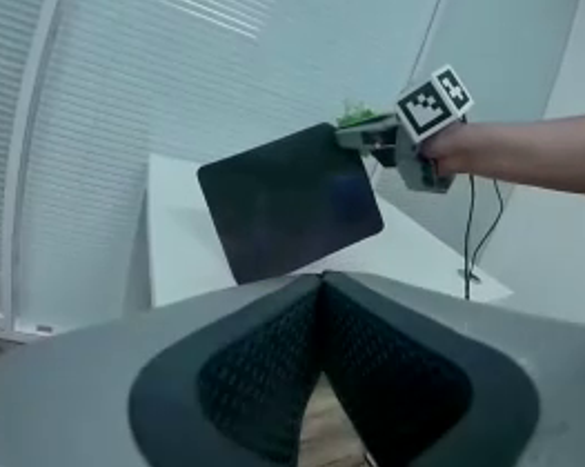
closest to cam between point (348, 239) and point (552, 303)? Point (348, 239).
Compared with point (192, 216), is point (308, 58) closer to the camera? Return a boolean. False
Please determine whether point (14, 174) is closer to the camera than point (508, 254). Return a boolean. True
What's the z-distance of point (150, 230) from the camera? Report lengths in m. Roughly 0.601 m.
What is the distance between point (508, 254) and point (14, 174), measured point to point? Report lengths in m. Roughly 2.411 m.
